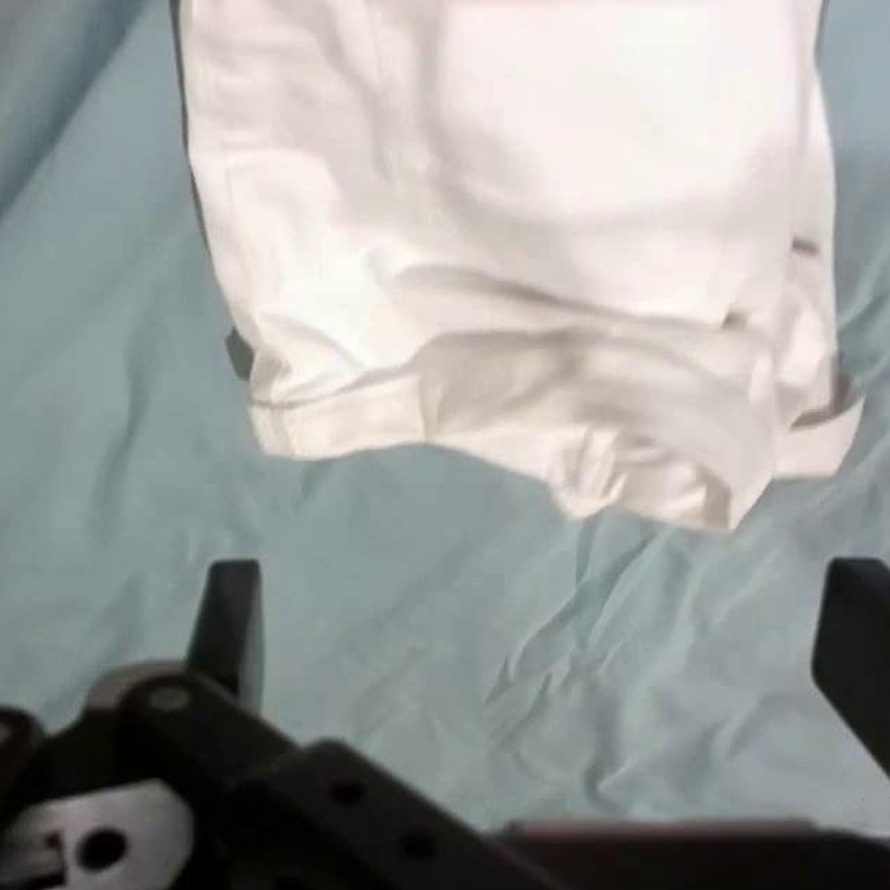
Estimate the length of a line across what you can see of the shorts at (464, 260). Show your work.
Actual size: about 26.7 cm
Opposite edges: (213, 260), (833, 260)
Size in pixels = 833 - 213 = 620 px
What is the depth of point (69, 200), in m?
0.457
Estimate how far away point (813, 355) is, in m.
0.443
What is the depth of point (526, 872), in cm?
7.9
